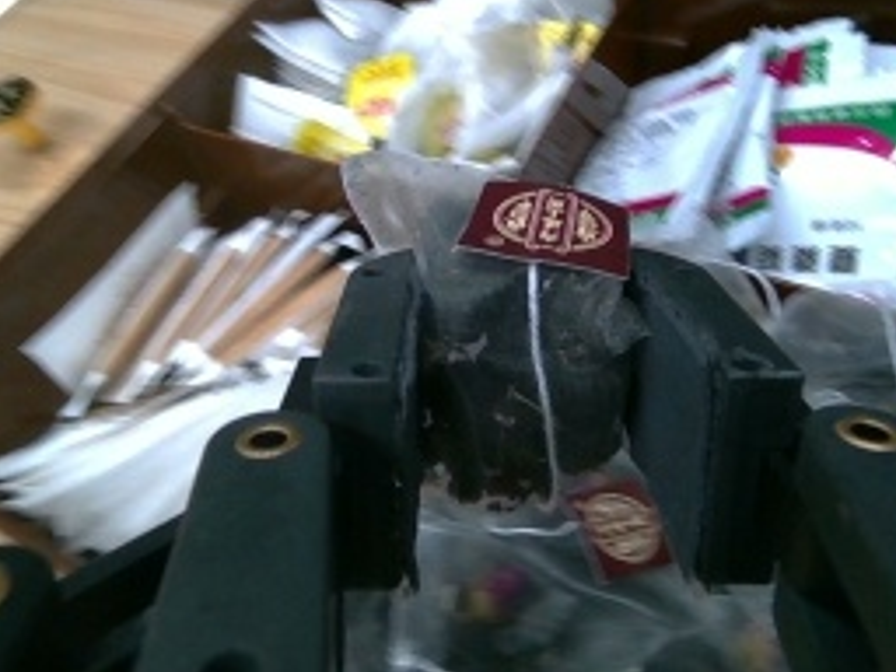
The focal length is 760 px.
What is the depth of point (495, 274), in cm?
9.2
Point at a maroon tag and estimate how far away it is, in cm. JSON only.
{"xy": [537, 222], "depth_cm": 9.8}
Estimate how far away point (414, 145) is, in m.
0.236
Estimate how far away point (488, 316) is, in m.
0.091
